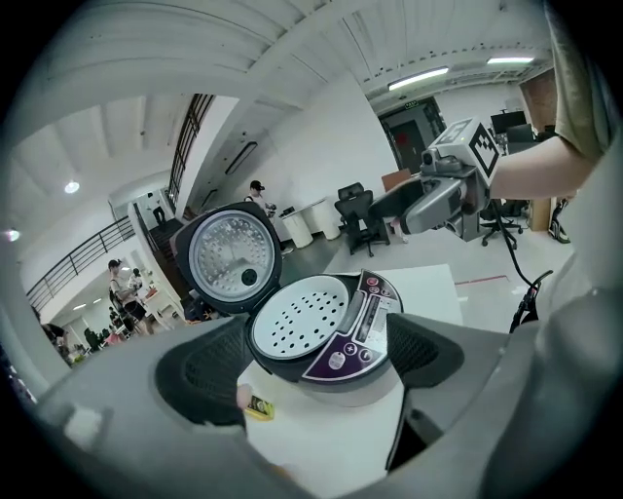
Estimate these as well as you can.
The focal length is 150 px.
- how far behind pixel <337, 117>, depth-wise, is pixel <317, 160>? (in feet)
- About 1.6 feet
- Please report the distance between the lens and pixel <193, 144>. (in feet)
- About 6.4 feet
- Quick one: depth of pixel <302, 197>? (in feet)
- About 9.6 feet
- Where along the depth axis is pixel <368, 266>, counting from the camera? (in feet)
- About 6.3 feet
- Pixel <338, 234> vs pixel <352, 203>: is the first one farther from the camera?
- Yep
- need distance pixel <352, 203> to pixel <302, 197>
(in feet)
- About 4.6 feet
